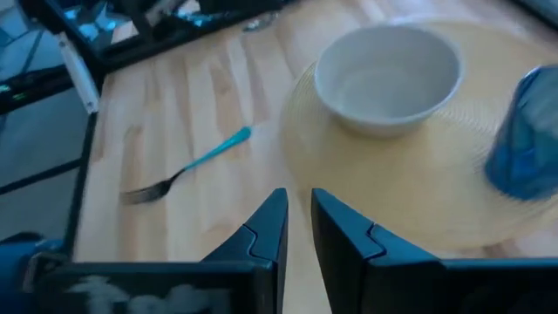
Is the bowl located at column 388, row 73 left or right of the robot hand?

Right.

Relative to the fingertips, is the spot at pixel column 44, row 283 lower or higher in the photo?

The spot at pixel column 44, row 283 is lower in the photo.

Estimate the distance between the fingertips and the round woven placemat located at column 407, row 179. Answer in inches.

Distance is 10.3 inches.

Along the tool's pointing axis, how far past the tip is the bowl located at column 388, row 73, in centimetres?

Around 33.4 centimetres to go.

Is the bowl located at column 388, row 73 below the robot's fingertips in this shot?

No.

